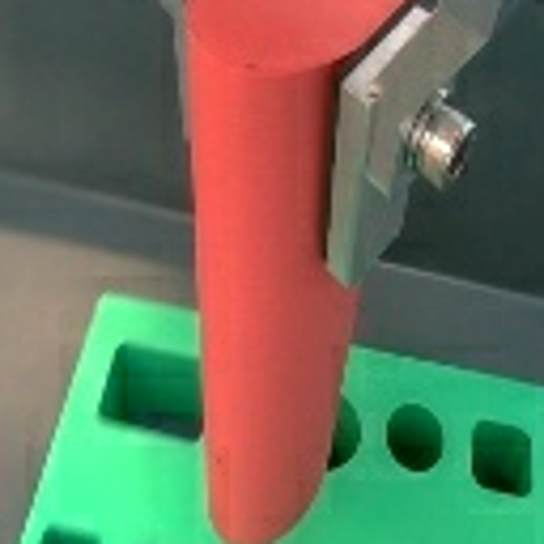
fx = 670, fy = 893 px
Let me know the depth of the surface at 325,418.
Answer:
7.2 inches.
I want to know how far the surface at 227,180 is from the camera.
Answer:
4.8 inches.
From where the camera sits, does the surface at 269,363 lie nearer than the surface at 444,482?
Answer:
Yes.
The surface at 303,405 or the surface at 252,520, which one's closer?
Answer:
The surface at 303,405.
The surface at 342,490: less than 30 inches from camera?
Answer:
Yes.
